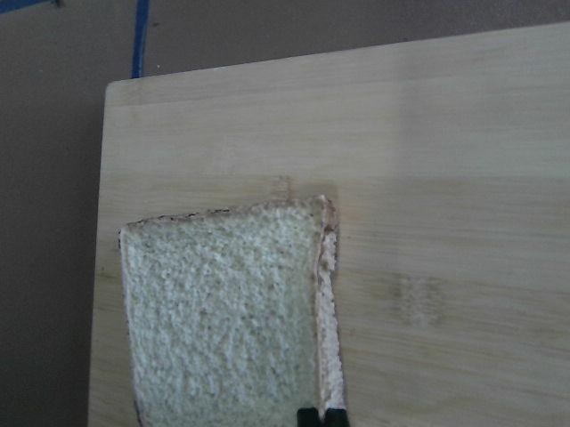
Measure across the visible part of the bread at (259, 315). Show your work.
Real size ≈ 8.7 cm
Edge pixels: (129, 328), (333, 308)
Size in pixels = √((333 − 129)² + (328 − 308)²) = 205 px
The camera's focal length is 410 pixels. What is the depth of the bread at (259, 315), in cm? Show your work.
Depth = focal length × real size ÷ size in pixels = 410 × 8.7 ÷ 205 = 17.4 cm
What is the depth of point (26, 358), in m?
0.281
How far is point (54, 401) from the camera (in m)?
0.266
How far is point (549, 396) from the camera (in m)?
0.143
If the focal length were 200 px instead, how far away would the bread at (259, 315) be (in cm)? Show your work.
Depth = focal length × real size ÷ size in pixels = 200 × 8.7 ÷ 205 = 8.5 cm
